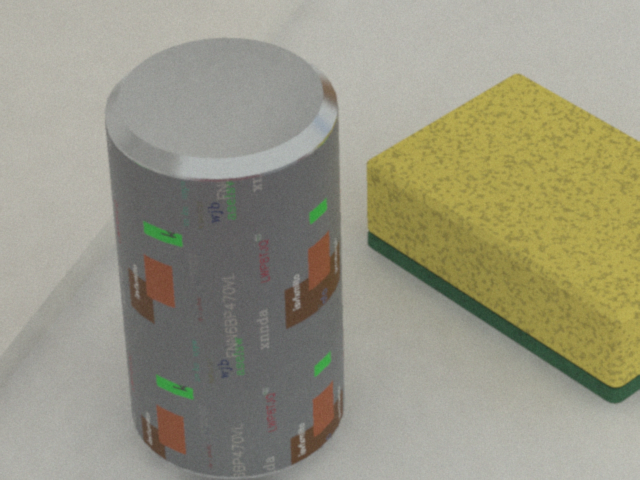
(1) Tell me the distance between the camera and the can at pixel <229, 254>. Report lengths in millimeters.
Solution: It's roughly 726 mm from the lens.
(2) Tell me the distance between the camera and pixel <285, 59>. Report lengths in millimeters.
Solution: It's roughly 745 mm from the lens.
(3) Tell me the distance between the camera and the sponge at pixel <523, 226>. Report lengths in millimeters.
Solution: It's roughly 820 mm from the lens.
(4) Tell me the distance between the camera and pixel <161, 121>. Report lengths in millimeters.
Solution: It's roughly 723 mm from the lens.
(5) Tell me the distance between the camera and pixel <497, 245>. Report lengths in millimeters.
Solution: It's roughly 815 mm from the lens.
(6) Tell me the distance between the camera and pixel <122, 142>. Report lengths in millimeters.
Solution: It's roughly 721 mm from the lens.
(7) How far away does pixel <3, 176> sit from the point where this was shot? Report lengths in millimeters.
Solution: About 886 mm from the camera.
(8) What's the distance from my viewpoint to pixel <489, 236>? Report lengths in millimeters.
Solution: That's 818 mm.
